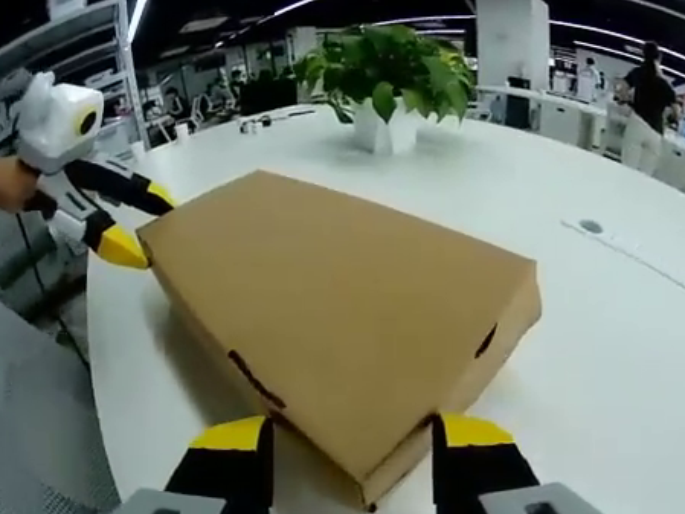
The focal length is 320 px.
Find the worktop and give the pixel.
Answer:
(653,375)

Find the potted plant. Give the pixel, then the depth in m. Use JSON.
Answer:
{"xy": [386, 78], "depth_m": 0.547}

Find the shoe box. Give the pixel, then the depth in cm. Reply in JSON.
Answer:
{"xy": [340, 307], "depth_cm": 14.9}

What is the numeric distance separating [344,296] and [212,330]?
0.067 metres

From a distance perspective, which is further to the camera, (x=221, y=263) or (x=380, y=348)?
(x=221, y=263)

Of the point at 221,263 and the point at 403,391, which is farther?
the point at 221,263

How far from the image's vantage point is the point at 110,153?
1.676 m

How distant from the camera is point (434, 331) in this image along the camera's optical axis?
13.0 cm

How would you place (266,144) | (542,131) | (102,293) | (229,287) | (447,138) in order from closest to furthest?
(229,287) → (102,293) → (447,138) → (266,144) → (542,131)

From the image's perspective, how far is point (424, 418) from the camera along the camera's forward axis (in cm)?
10.0

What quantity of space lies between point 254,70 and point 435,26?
12.305 feet

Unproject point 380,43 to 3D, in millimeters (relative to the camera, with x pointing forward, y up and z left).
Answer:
(482, 384, -65)

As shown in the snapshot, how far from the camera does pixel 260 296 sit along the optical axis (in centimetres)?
16.4

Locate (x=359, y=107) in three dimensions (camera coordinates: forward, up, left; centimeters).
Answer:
(62.7, 31.6, -3.4)

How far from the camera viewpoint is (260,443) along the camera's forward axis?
8.5 centimetres

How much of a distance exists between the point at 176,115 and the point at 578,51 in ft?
24.584

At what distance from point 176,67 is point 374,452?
7.229 meters

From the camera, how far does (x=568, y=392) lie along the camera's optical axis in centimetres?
17.8

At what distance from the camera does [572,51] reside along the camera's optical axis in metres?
4.004

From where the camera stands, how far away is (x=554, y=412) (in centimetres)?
16.8
